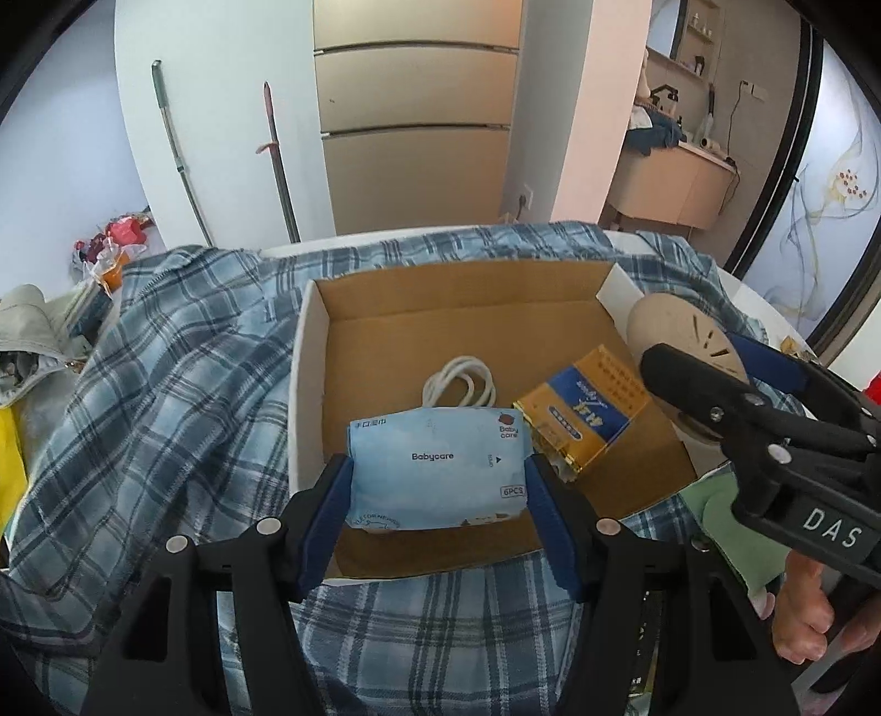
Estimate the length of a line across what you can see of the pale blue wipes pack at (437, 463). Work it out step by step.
Real span ≈ 4.6 cm
Edges: (437, 407), (439, 528)
Span in pixels = √((439 - 437)² + (528 - 407)²) = 121 px
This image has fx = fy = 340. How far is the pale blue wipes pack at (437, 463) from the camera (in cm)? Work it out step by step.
Depth = focal length · real span / span in pixels = 340 · 4.6 / 121 = 12.9 cm
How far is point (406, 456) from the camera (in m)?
0.119
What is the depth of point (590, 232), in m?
0.353
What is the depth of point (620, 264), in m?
0.293
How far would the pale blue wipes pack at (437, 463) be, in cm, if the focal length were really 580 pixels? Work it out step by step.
Depth = focal length · real span / span in pixels = 580 · 4.6 / 121 = 22.0 cm
